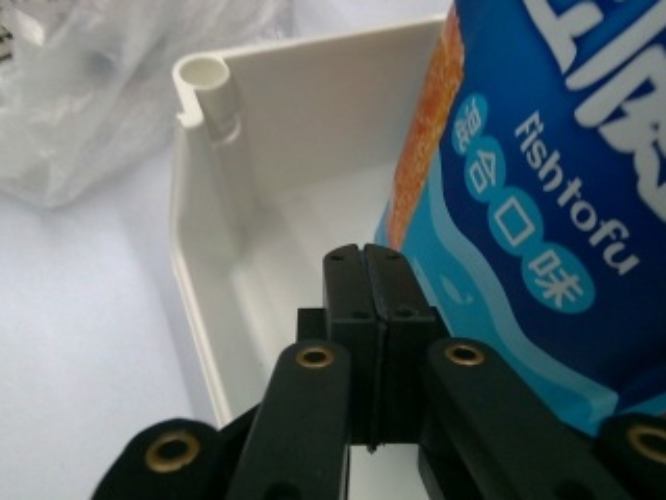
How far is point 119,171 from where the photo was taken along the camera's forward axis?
22.2cm

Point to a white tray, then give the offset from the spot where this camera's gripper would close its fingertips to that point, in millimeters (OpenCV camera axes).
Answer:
[205, 261], offset (-58, -2, 71)

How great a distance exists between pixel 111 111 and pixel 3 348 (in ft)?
0.349

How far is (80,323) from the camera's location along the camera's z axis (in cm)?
18.4

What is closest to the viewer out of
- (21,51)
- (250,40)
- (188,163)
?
(188,163)

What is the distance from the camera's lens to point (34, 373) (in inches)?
6.76

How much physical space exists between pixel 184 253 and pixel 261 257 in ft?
0.135

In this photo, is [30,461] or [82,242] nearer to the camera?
[30,461]

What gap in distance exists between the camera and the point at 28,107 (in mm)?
165

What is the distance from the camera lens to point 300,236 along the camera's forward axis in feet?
0.709

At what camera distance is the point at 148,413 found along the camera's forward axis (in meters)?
0.169

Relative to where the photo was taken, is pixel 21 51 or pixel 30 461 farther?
pixel 21 51

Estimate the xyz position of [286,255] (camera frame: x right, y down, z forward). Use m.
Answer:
(-0.022, 0.002, 0.210)

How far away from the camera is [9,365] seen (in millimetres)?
172

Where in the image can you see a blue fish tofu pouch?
(590, 157)

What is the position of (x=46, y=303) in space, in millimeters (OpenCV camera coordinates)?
(-121, 22, 187)

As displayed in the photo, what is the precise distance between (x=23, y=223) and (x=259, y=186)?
4.35 inches

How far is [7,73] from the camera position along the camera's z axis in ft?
0.543

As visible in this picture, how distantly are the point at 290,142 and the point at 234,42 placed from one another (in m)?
0.084
